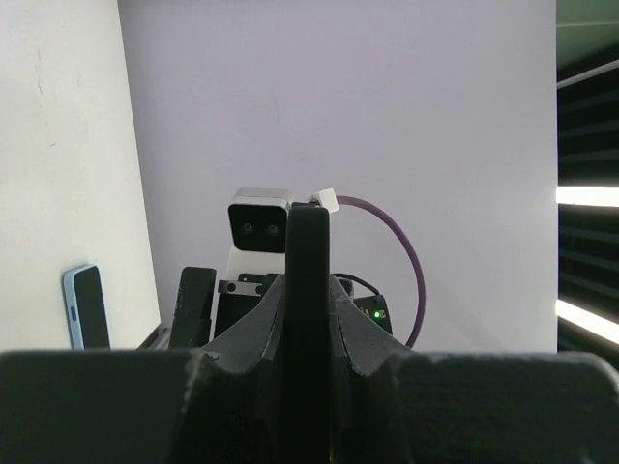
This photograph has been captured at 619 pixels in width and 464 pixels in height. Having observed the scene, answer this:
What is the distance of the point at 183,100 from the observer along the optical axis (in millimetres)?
796

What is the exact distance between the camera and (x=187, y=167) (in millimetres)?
815

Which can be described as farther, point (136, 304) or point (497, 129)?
point (497, 129)

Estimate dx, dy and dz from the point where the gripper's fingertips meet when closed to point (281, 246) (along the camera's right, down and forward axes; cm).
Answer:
(-2.0, -1.1, 12.1)

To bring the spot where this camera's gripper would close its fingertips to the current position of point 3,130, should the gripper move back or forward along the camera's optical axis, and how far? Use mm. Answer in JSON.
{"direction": "forward", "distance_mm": 243}

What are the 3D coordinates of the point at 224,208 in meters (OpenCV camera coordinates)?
(-0.191, -0.065, 0.833)

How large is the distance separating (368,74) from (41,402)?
2.864ft

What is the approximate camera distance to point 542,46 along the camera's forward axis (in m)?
0.822

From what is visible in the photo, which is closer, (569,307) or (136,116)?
(136,116)

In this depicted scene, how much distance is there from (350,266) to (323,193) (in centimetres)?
59.1

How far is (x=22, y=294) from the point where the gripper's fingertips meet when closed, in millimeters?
400

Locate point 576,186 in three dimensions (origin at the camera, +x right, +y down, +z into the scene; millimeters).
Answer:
(1557, -306, 2206)

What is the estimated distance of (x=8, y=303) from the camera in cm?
38.0

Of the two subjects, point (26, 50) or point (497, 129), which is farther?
point (497, 129)

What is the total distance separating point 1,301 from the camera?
0.372m

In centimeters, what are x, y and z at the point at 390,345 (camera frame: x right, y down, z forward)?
(1.7, 2.3, 8.0)

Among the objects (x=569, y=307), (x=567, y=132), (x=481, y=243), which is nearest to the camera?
(x=481, y=243)

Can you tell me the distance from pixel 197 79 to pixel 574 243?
105.89 inches

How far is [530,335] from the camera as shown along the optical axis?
91.7 cm

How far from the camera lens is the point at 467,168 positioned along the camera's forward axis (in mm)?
849

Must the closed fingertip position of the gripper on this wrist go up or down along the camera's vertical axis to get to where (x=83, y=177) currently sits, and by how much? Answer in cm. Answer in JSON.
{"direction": "up", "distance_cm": 10.5}

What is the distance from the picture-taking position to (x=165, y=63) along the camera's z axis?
0.784m

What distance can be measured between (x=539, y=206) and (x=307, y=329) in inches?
37.11

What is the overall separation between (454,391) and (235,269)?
25.3 cm

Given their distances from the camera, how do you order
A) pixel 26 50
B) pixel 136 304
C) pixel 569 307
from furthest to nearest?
pixel 569 307 → pixel 136 304 → pixel 26 50

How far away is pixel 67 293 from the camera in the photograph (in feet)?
1.554

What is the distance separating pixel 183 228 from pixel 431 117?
598 mm
